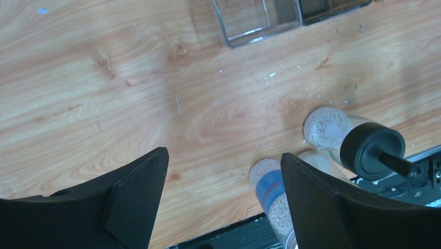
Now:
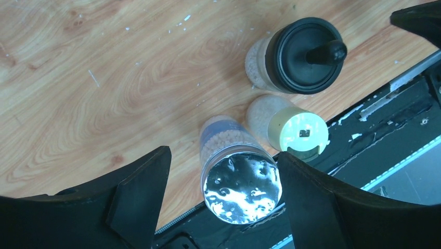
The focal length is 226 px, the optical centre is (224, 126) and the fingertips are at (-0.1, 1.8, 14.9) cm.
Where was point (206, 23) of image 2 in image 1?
[285, 82]
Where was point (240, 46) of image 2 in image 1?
[305, 107]
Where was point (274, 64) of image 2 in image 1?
[355, 155]
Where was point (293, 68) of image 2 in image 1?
[364, 160]
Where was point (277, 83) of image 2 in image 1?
[351, 168]
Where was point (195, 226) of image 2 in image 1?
[221, 241]
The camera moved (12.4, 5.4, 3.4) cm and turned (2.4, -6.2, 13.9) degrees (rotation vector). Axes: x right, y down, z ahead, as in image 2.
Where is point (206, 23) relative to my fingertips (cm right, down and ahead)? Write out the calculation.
In image 1: (285, 82)
Lens distortion: small
Without the rotation = (285, 82) rotated by (-2.4, 6.2, -13.9) degrees = (299, 74)
Disparity in x = 299 - 206 = 93 px
Pixels from centre = 299 - 224 = 75 px
Depth = (focal length · move right - pixels from centre · move ahead) / disparity = (226 · 12.4 - 75 · 3.4) / 93 = (2802.4 - 255) / 93 = 2547.4 / 93 = 27.4 cm
Right of the camera ≈ -2.2 cm
Down from the camera ≈ -12.6 cm
From the fingertips = (right, down, depth) - fingertips = (-2.2, -12.6, 27.4) - (-0.1, 1.8, 14.9) = (-2.1, -14.4, 12.5) cm
Between the fingers? no
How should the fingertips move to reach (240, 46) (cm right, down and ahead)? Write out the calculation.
In image 1: (305, 107)
Lens distortion: small
Without the rotation = (305, 107) rotated by (-2.4, 6.2, -13.9) degrees = (327, 93)
Disparity in x = 327 - 240 = 87 px
Pixels from centre = 327 - 224 = 103 px
Depth = (focal length · move right - pixels from centre · move ahead) / disparity = (226 · 12.4 - 103 · 3.4) / 87 = (2802.4 - 350.2) / 87 = 2452.2 / 87 = 28.2 cm
Right of the camera = (x - centre x) · depth / focal length = (240 - 224) · 28.2 / 226 = 2.0 cm
Down from the camera = (y - centre y) · depth / focal length = (46 - 126) · 28.2 / 226 = -10.0 cm
From the fingertips = (right, down, depth) - fingertips = (2.0, -10.0, 28.2) - (-0.1, 1.8, 14.9) = (2.1, -11.8, 13.3) cm
Between the fingers? no
